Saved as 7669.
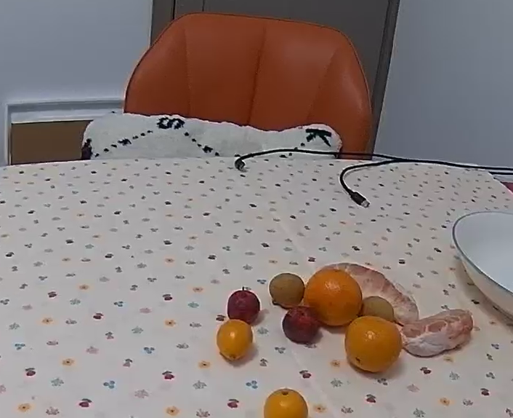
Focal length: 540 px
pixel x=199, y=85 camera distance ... 108 cm
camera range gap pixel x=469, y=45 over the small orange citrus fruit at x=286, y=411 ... 125 cm
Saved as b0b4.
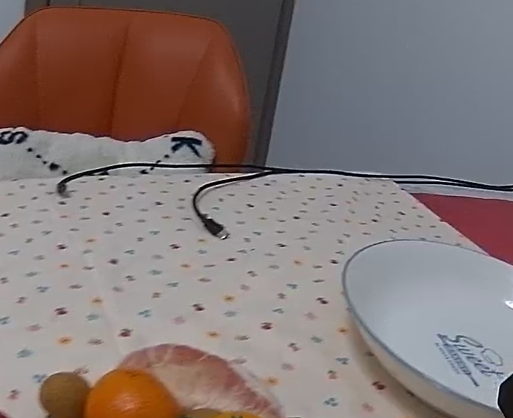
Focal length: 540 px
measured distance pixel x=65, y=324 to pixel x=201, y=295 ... 10 cm
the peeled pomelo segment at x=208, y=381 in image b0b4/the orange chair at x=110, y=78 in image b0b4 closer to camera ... The peeled pomelo segment
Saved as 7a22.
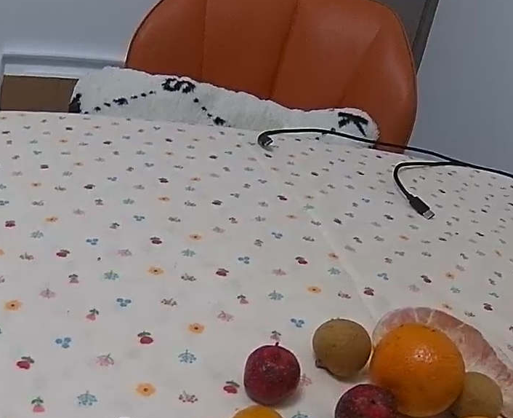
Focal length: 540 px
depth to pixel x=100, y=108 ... 78 cm
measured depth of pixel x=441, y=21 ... 171 cm
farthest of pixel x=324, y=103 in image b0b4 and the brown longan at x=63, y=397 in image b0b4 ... Pixel x=324, y=103 in image b0b4
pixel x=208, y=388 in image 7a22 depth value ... 22 cm
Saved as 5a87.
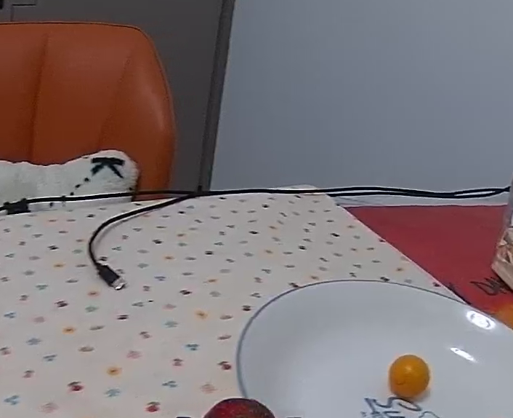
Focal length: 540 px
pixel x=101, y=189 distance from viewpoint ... 73 cm
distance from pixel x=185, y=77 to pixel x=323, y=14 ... 59 cm
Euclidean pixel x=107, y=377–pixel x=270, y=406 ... 10 cm
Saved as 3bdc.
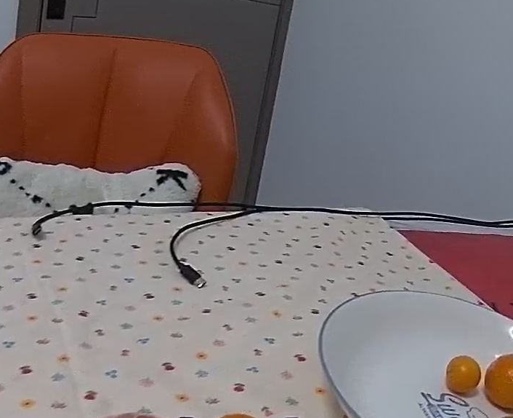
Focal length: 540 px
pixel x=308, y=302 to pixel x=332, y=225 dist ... 19 cm
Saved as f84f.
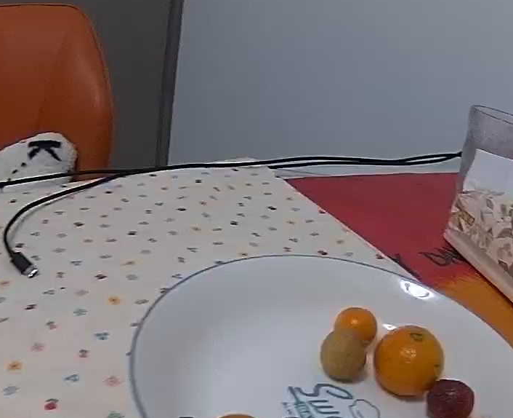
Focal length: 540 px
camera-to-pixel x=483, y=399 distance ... 26 cm
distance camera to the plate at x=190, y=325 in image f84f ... 27 cm
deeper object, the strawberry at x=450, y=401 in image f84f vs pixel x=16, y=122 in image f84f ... Pixel x=16, y=122 in image f84f
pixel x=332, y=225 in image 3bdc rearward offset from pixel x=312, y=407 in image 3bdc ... 30 cm
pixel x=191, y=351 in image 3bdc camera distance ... 34 cm
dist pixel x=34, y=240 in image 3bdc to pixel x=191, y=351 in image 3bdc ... 20 cm
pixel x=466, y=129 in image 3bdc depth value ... 114 cm
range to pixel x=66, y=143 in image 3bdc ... 88 cm
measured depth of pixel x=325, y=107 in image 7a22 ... 91 cm
